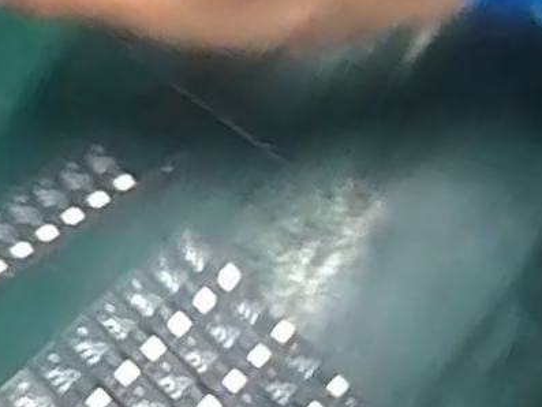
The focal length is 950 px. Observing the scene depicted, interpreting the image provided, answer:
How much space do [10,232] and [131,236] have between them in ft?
0.157

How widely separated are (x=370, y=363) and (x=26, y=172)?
0.155m

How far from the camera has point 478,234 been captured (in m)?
0.375

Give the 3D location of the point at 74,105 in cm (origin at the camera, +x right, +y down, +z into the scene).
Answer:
(-7.9, -3.9, 37.9)

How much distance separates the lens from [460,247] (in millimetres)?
374

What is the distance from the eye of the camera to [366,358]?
0.366 metres

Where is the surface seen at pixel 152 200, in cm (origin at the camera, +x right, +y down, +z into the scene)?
(-4.8, -0.1, 37.7)

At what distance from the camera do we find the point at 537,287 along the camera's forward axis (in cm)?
37.0

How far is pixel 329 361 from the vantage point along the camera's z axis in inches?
14.40

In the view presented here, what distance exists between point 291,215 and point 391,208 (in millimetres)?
39

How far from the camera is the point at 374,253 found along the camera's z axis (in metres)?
0.371

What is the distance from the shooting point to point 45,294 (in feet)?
1.203

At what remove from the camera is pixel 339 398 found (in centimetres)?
30.6

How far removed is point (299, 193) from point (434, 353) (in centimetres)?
8.1

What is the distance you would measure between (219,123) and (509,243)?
12.3 cm

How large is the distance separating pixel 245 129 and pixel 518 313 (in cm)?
12.8

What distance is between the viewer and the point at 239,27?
28.1cm

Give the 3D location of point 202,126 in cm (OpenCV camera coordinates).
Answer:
(-2.8, -3.1, 38.2)
